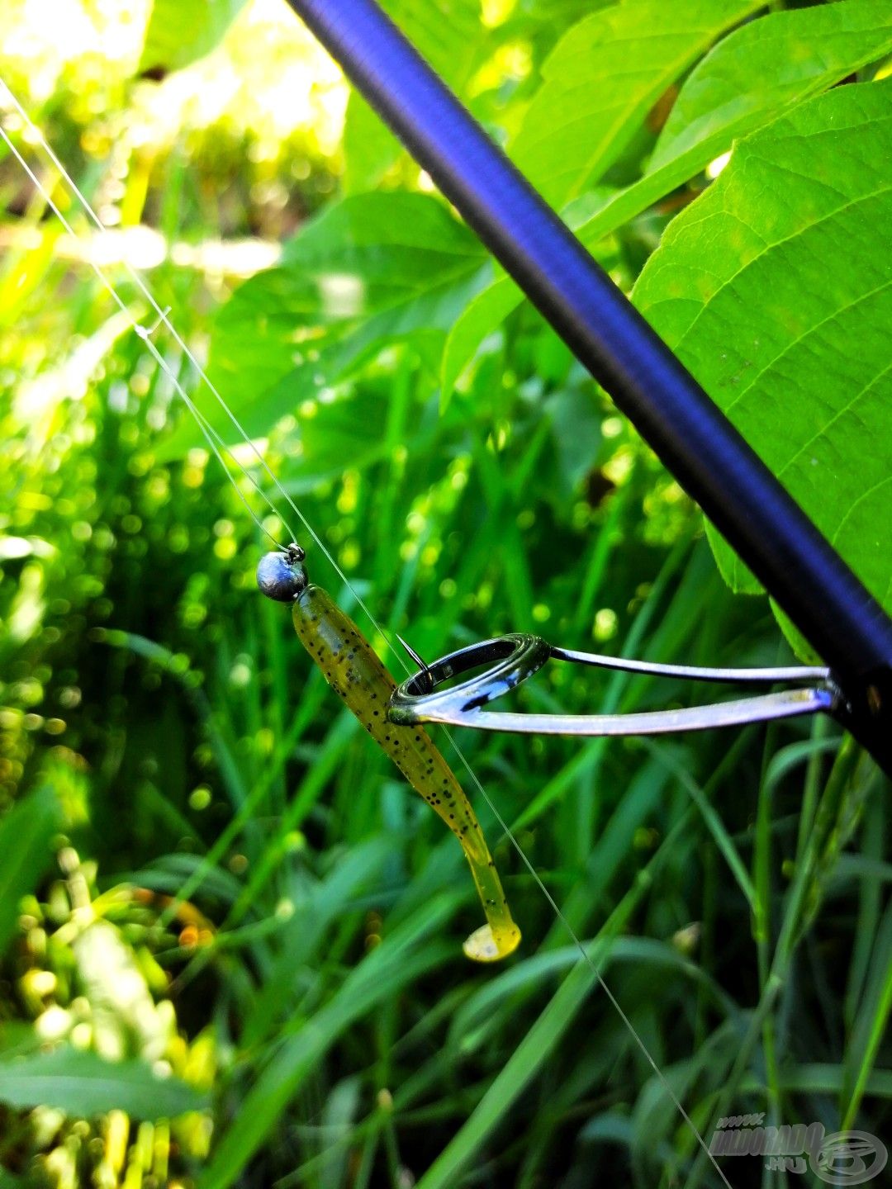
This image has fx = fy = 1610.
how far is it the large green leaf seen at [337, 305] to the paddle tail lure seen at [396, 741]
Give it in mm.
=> 154
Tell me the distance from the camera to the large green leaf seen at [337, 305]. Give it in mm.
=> 347
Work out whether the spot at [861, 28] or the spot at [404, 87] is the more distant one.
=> spot at [861, 28]
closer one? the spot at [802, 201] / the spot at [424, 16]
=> spot at [802, 201]
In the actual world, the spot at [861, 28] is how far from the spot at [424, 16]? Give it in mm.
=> 112
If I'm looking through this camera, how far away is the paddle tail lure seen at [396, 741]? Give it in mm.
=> 218
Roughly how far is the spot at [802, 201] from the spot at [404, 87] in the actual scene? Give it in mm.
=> 57
